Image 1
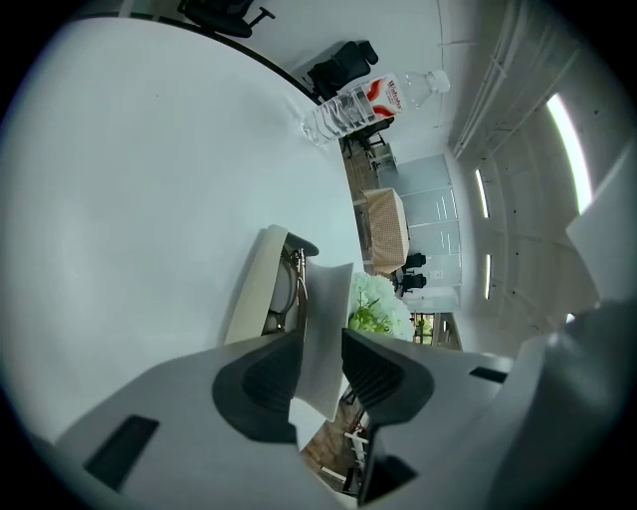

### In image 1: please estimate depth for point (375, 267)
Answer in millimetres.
approximately 1652 mm

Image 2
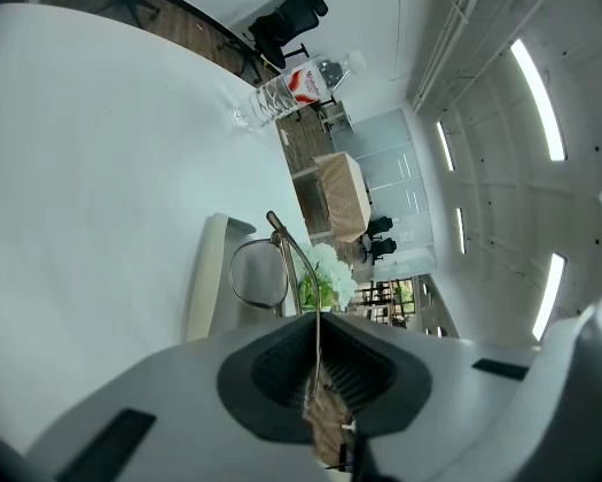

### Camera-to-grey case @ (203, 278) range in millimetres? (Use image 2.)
approximately 175 mm

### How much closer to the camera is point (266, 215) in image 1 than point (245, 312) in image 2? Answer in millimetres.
82 mm

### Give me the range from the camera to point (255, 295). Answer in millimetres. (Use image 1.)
approximately 113 mm

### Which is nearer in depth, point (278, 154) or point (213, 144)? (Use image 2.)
point (213, 144)

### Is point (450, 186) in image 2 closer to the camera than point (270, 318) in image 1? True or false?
false

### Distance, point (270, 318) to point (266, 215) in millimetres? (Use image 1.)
approximately 106 mm

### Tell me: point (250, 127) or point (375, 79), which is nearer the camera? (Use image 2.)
point (250, 127)

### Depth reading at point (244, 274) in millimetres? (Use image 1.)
approximately 124 mm

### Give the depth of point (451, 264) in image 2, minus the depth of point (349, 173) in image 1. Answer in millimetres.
1771 mm

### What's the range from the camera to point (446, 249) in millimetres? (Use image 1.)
approximately 3773 mm

